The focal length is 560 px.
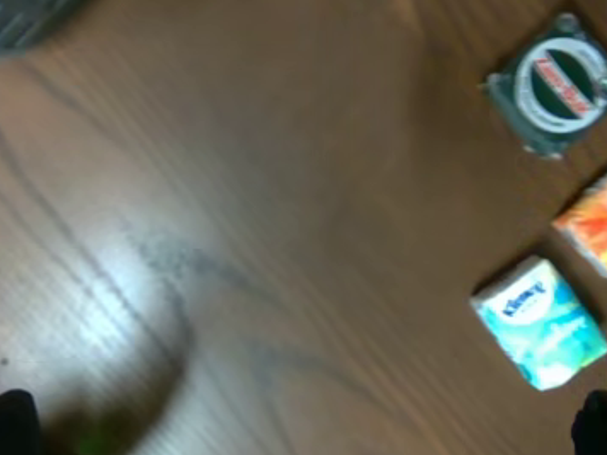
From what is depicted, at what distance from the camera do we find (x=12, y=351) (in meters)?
0.37

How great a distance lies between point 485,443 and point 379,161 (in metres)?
0.21

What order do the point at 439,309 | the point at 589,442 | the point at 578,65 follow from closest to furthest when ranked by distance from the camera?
the point at 589,442 → the point at 578,65 → the point at 439,309

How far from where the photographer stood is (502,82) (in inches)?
12.96

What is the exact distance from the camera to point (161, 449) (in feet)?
1.24

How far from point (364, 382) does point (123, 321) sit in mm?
166

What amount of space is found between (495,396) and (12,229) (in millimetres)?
340

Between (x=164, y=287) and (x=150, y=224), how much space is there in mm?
43

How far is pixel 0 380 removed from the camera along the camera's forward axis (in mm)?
372

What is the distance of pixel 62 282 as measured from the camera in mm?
364

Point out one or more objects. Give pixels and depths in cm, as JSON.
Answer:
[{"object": "round packet", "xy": [556, 84], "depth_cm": 32.5}]

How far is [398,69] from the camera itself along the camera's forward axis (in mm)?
349

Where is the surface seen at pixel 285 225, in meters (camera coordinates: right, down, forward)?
(-0.012, -0.001, 0.360)

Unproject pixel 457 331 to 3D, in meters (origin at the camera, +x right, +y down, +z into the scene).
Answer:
(0.103, 0.069, 0.369)

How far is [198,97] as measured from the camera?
35.1 centimetres

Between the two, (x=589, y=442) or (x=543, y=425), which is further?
(x=543, y=425)

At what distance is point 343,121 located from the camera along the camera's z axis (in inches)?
13.89

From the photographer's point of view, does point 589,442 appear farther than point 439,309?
No
